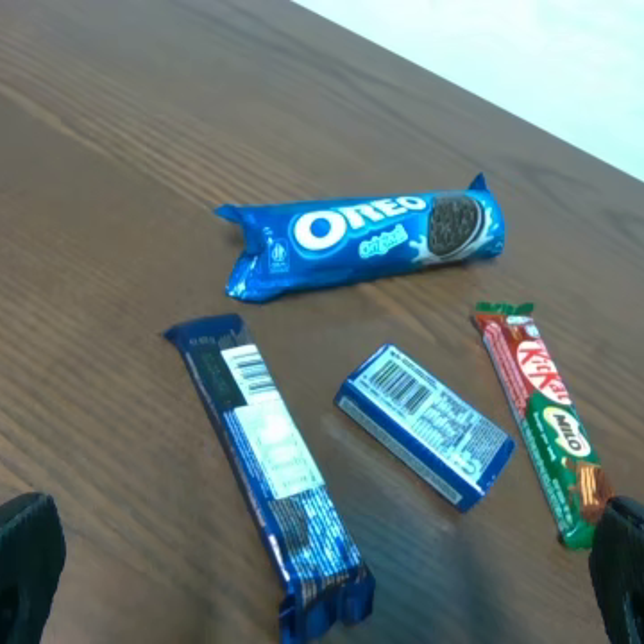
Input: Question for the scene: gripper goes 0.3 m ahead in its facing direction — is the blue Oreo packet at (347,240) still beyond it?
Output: No.
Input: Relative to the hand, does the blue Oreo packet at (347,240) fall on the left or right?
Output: Right.
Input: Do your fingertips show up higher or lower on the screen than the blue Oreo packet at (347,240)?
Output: Lower.
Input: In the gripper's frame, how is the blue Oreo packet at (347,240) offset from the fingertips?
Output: Right 0.013 m, down 0.023 m and forward 0.220 m.
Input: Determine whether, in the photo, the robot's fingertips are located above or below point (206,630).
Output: Above.
